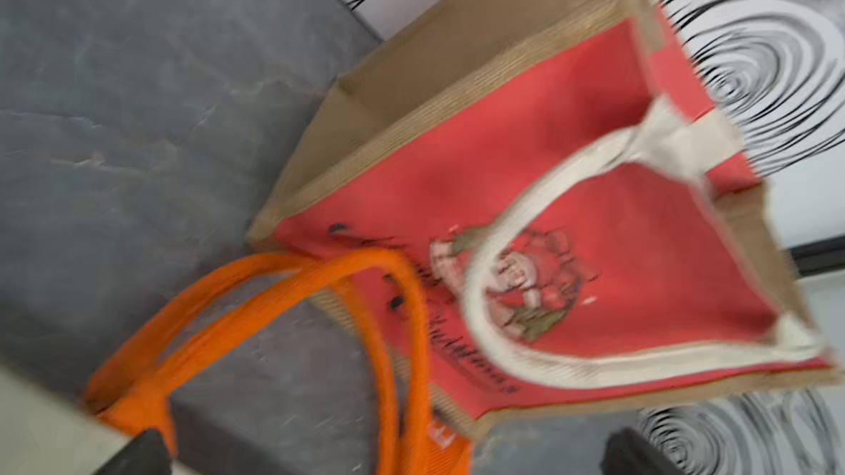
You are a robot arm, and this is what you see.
Gripper-to-white handle alignment offset, please. Answer in centimeters.
11.2 cm right; 1.2 cm up
What forward distance along the gripper's pointing direction separates the fingertips from the canvas bag at (540, 87)? Answer in centimeters.
13.4 cm
What planar nudge makes the fingers point straight at the canvas bag at (540, 87)? Answer in centimeters.
6.3 cm right; 2.6 cm up
Would a 9 cm advance of the TCP along its approach vector fall short of the white handle?
Yes
